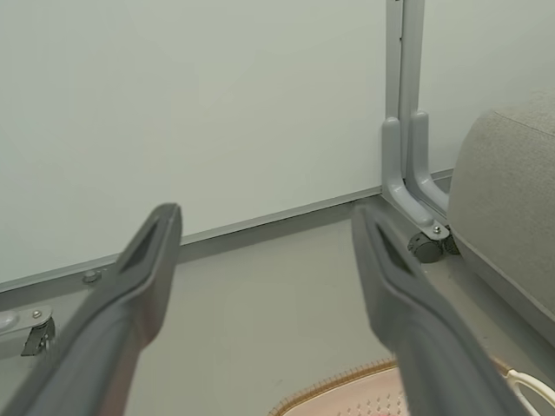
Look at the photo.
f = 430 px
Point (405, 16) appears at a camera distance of 80.3 cm.
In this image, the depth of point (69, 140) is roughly 71.7 cm.
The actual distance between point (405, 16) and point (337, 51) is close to 14.6 cm.
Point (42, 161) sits 71.9 cm from the camera.
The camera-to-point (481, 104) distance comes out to 94.6 cm.
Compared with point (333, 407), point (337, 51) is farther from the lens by 30.2 cm.
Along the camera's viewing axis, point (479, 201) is 66.1 cm out.
